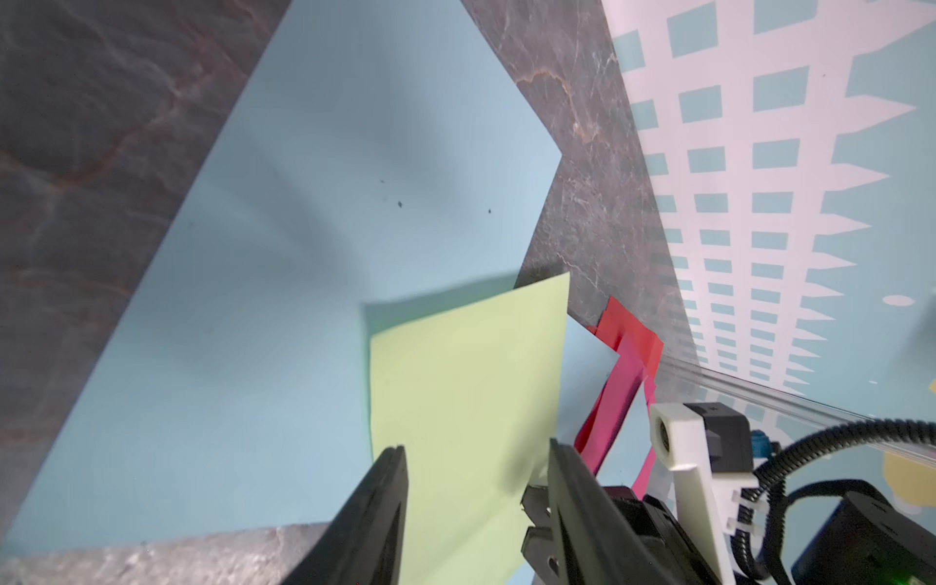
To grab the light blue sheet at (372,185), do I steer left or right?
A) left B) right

A

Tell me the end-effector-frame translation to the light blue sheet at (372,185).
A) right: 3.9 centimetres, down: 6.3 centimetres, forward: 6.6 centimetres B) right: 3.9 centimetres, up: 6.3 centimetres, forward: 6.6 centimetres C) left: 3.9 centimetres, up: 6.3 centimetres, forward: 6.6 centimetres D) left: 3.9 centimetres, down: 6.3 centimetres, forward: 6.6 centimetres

C

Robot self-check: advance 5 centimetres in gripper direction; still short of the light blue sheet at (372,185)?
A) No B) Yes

B

